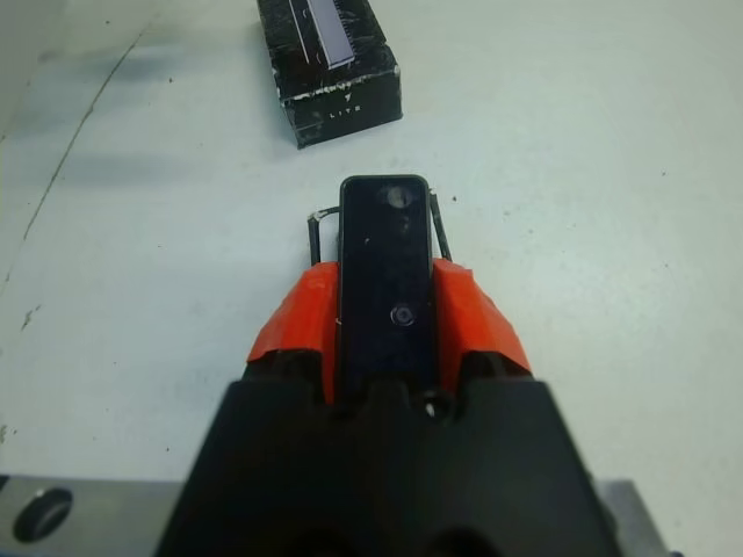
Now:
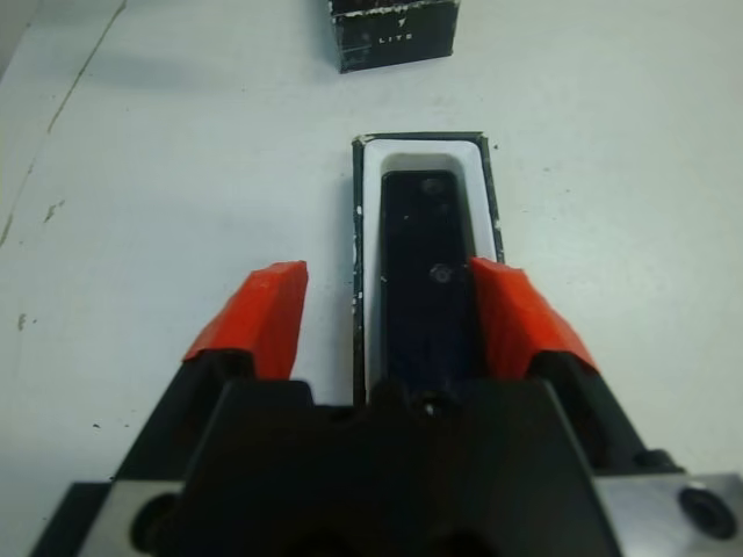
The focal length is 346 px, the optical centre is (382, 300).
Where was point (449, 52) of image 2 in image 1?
[400, 116]
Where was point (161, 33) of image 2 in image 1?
[128, 132]
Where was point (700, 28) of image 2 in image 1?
[636, 56]
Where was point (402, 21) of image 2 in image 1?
[348, 96]
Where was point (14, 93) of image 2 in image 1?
out of view
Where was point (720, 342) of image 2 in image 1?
[713, 365]
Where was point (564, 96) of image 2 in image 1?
[513, 142]
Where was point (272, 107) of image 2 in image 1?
[236, 188]
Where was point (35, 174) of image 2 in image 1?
[13, 281]
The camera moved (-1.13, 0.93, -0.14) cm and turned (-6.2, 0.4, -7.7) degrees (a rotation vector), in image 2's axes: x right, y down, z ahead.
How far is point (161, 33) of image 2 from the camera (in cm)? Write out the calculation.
Same point in image 1: (128, 132)
Lens distortion: small
Without the rotation = (128, 132) rotated by (6.2, -0.4, 7.7) degrees = (136, 46)
Shift in x = 136 - 161 = -25 px
Pixels from centre = 136 - 382 = -246 px
Depth = (focal length * move right - pixels from centre * move ahead) / shift = (346 * (-1.13) - (-246) * (-0.14)) / (-25) = (-390.98 - 34.44) / (-25) = -425.42 / (-25) = 17.0 cm
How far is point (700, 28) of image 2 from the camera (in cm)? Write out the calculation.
Same point in image 1: (636, 56)
Lens distortion: too large to triangulate
Depth: about 15.6 cm
